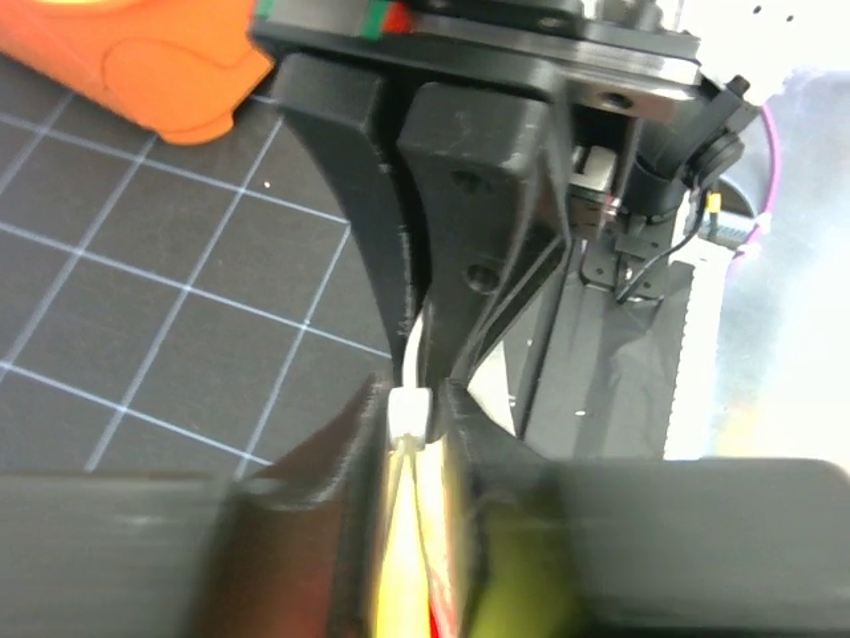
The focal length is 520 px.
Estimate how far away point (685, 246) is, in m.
0.453
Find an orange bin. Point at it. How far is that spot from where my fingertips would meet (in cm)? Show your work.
Where the fingertips would meet: at (414, 386), depth ≈ 14.9 cm
Orange bin: at (173, 65), depth ≈ 40.0 cm
Forward = object depth − fingertip depth = 40.0 − 14.9 = 25.1 cm
Right of the fingertips ≈ -19.3 cm
Down from the fingertips ≈ -21.7 cm
Distance = √(forward² + right² + down²) = √(25.1² + (-19.3)² + (-21.7)²) = 38.4 cm
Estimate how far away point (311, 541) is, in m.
0.049
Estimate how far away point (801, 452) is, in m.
0.389
